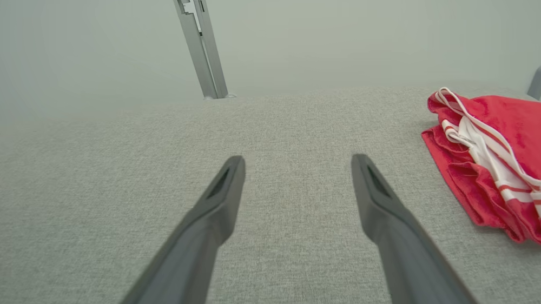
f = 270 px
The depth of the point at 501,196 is 18.3 centimetres.
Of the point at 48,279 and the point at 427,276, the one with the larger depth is the point at 48,279.
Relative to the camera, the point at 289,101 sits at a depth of 40.9 centimetres.
